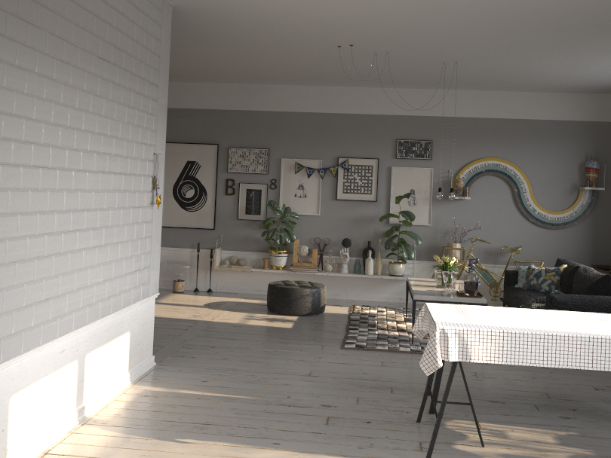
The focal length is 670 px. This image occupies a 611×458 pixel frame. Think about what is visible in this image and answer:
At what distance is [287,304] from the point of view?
802 cm

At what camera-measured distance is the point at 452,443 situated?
415 centimetres

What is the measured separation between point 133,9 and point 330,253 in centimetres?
545

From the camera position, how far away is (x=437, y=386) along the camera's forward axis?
15.3 feet

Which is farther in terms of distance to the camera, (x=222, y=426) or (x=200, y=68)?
(x=200, y=68)

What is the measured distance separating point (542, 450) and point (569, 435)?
0.41 meters

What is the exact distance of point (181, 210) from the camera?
31.7ft

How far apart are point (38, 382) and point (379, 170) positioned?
638 cm

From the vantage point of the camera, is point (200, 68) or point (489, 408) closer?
point (489, 408)

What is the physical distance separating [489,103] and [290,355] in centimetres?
494

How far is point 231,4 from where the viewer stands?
534 cm

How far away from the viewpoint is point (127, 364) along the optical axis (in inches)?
199

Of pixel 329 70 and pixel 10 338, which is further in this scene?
pixel 329 70

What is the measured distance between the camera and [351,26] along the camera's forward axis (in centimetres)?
591

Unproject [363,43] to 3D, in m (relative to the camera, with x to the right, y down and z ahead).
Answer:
(0.58, -1.86, 6.55)

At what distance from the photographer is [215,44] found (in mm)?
6888

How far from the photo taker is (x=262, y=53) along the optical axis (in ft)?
23.8

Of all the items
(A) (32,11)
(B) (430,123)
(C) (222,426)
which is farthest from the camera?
(B) (430,123)

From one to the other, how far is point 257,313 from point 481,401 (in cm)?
362

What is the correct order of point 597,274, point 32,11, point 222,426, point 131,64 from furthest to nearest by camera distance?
point 597,274 → point 131,64 → point 222,426 → point 32,11

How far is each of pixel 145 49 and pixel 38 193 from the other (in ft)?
6.01

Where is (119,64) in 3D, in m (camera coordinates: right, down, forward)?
(-1.26, -1.11, 4.44)

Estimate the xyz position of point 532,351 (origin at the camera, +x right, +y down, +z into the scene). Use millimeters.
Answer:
(1220, 657, 3641)
